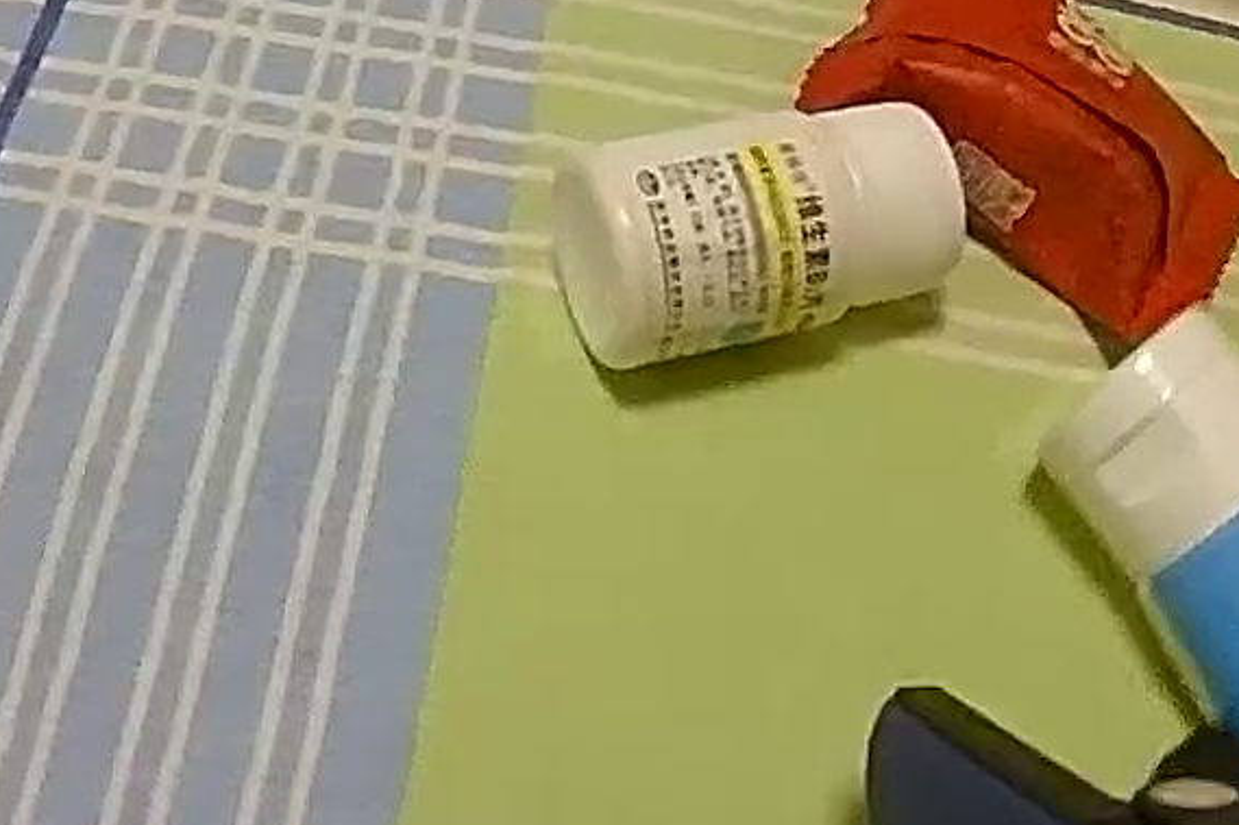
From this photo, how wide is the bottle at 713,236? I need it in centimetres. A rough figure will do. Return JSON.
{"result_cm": 3}
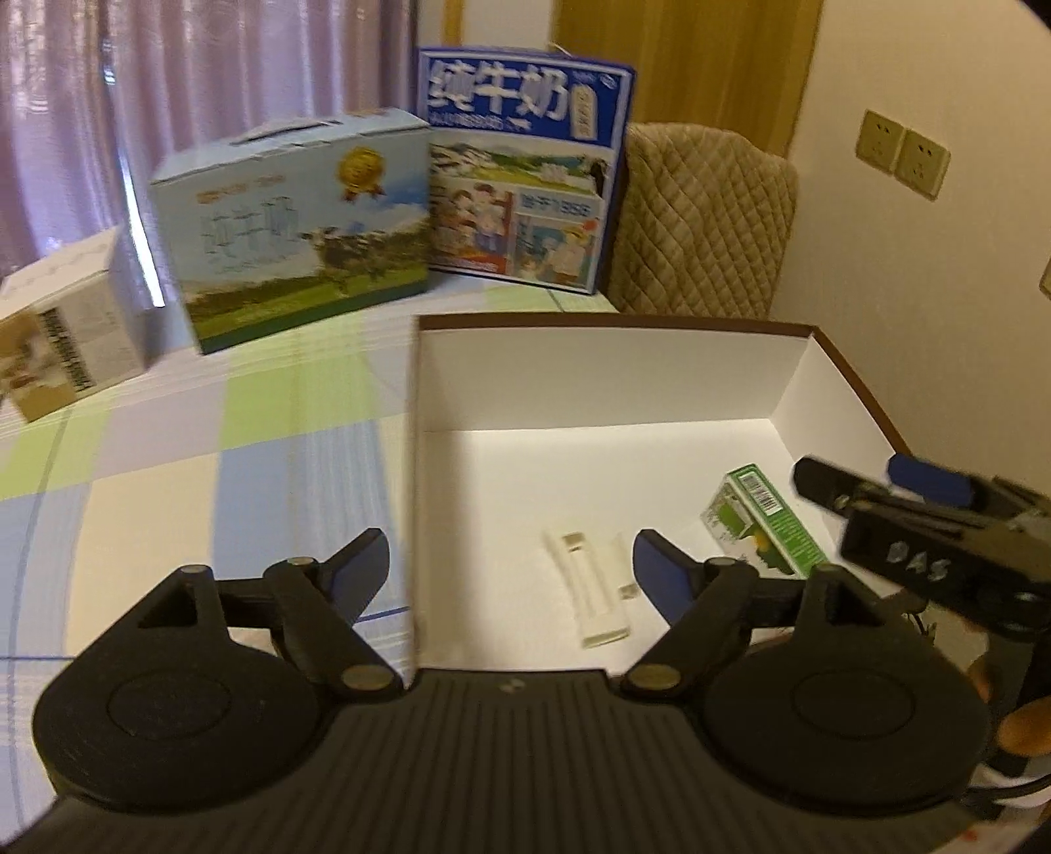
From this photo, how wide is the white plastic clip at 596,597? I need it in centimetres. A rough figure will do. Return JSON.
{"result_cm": 3}
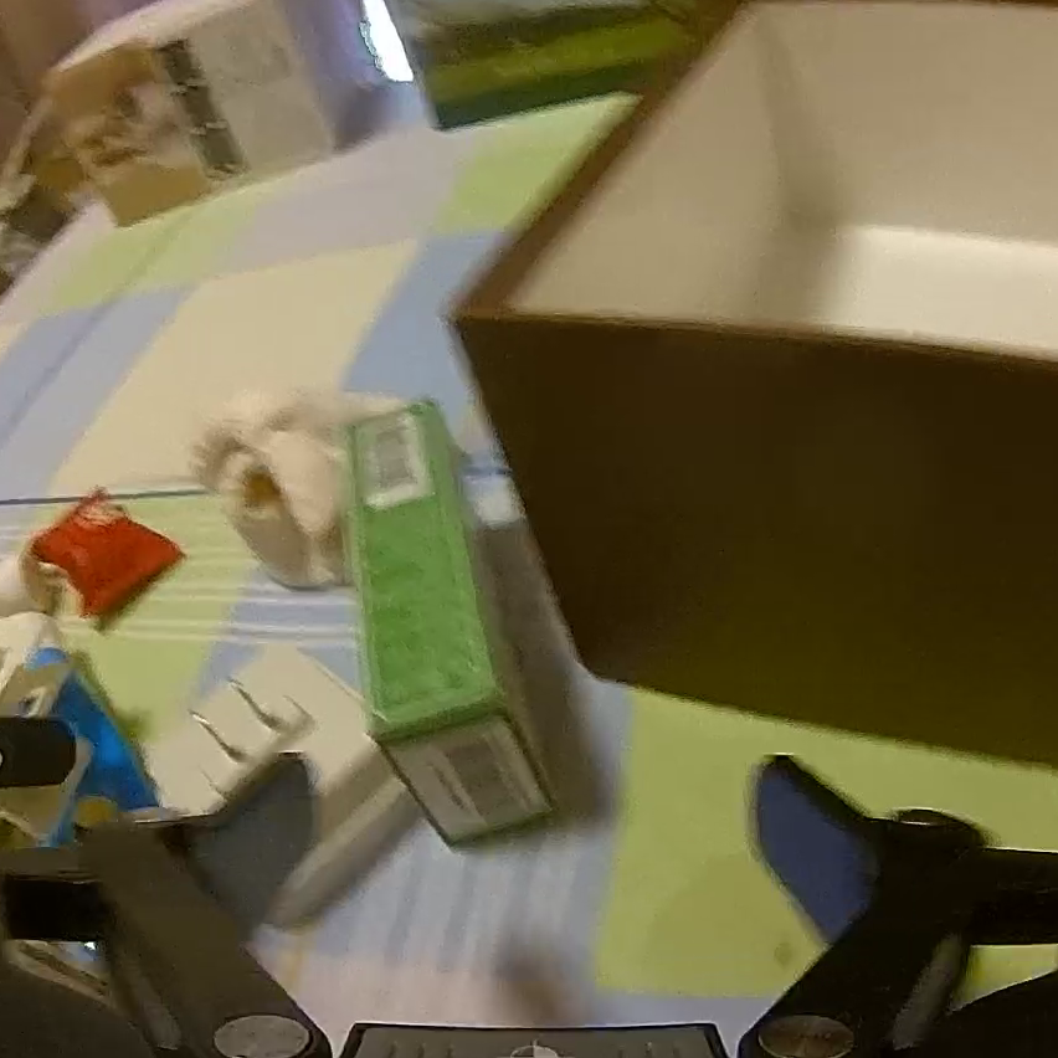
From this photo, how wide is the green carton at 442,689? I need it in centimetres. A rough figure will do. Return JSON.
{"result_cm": 3}
